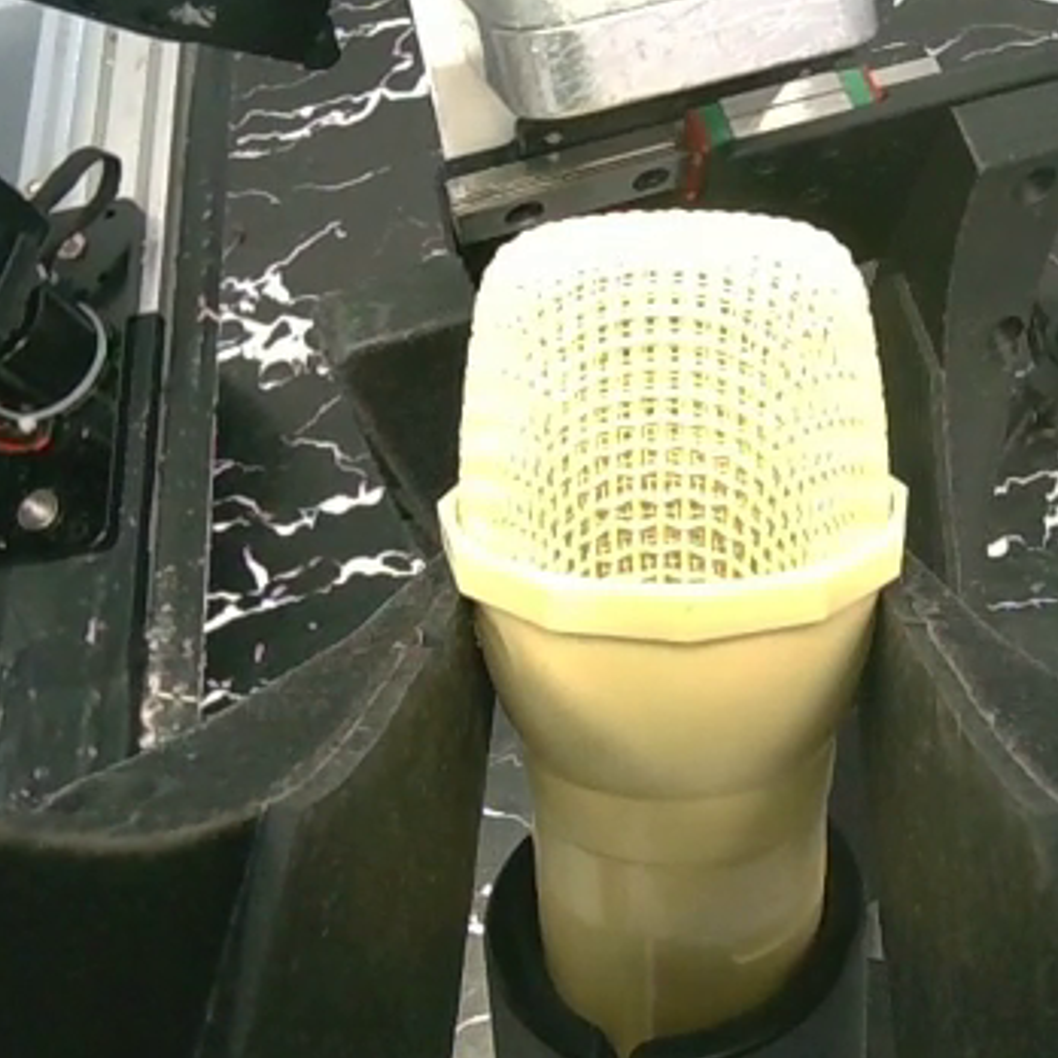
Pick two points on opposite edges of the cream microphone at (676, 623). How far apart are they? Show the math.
Physical size ≈ 4.0 cm
Opposite edges: (487, 658), (885, 585)
Size in the image = √((885 − 487)² + (658 − 585)²) = 405 px
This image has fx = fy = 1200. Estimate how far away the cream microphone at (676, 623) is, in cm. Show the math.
Distance = focal length × physical size / size in the image = 1200 × 4.0 / 405 = 11.9 cm
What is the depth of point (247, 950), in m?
0.061
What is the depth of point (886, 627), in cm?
12.0
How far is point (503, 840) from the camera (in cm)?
47.7
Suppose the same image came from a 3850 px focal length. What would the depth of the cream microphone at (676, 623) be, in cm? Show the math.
Distance = focal length × physical size / size in the image = 3850 × 4.0 / 405 = 38.0 cm
